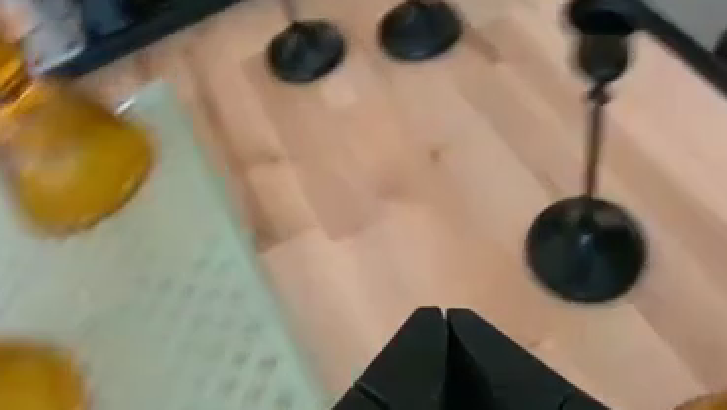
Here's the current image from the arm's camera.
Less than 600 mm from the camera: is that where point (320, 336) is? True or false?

True

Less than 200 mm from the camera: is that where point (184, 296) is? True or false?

False

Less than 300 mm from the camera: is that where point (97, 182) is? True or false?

False

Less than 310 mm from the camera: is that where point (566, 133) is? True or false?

False

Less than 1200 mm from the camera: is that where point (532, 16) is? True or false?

True

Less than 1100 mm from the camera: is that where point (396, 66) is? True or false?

True

